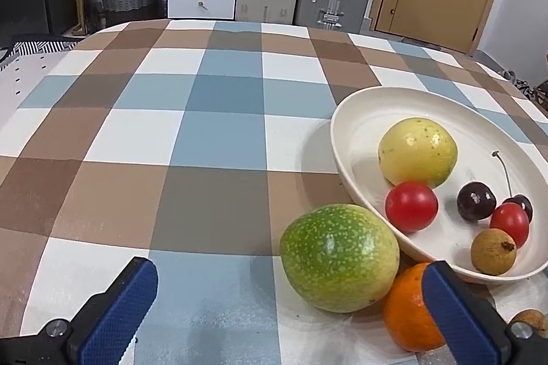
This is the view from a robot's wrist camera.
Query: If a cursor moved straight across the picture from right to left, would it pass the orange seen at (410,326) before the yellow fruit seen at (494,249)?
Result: no
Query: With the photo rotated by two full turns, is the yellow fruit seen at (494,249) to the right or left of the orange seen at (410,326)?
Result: right
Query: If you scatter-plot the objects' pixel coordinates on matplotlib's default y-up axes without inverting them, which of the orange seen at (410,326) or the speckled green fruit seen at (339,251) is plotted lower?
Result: the speckled green fruit
